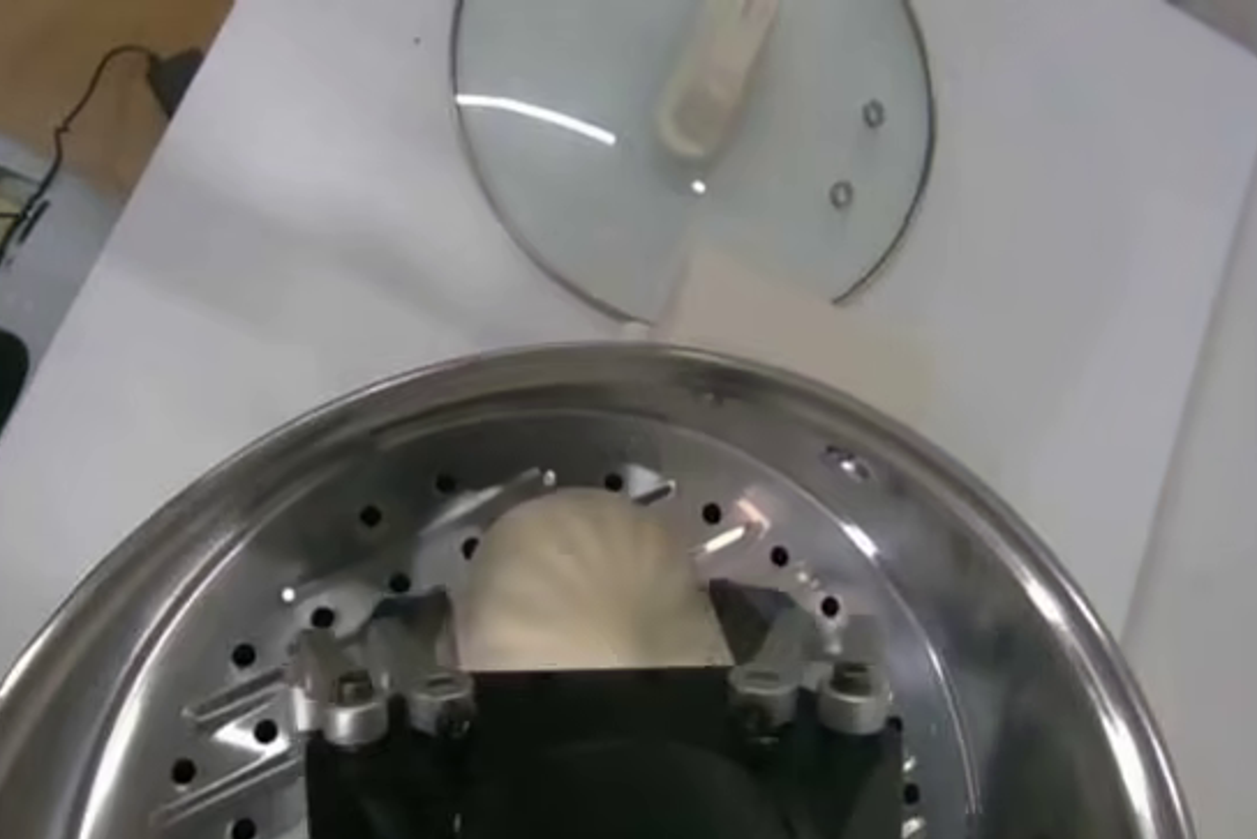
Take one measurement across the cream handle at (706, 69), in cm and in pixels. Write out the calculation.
Actual size: about 3.8 cm
Edge pixels: (680, 58), (746, 86)
Size in pixels = sqrt((746 - 680)^2 + (86 - 58)^2) = 72 px
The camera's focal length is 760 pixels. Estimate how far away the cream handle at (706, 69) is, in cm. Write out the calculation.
Distance from the camera = focal length * actual size / size in pixels = 760 * 3.8 / 72 = 40.1 cm
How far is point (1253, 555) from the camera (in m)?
0.452
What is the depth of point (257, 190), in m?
0.379
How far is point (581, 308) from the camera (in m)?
0.404
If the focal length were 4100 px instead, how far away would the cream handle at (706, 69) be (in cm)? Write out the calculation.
Distance from the camera = focal length * actual size / size in pixels = 4100 * 3.8 / 72 = 216.4 cm
